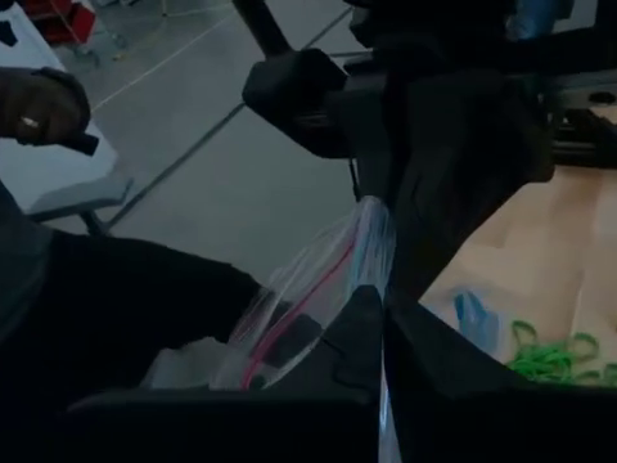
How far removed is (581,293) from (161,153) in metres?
2.543

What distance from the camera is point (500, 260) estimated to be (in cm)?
46.7

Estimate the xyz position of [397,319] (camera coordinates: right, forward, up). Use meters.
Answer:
(0.018, 0.081, -0.017)

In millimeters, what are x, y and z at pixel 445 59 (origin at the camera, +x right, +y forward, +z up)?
(42, 125, 53)

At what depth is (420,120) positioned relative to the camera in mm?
131

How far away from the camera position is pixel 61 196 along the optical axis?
937 mm

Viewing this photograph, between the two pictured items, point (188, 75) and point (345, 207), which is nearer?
point (345, 207)

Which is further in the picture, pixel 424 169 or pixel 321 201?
pixel 321 201

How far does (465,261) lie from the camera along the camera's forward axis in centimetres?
48.2

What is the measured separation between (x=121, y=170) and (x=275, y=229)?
1377 millimetres

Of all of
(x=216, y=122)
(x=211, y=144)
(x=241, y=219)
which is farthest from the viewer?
(x=216, y=122)

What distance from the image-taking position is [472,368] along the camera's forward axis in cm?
6.1

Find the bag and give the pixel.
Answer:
(369, 278)

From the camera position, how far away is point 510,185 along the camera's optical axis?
14.2cm

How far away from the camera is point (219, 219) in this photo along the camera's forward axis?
6.284ft

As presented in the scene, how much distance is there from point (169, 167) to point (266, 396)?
100.13 inches

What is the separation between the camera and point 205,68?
11.465ft

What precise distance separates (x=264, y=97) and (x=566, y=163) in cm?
50.6
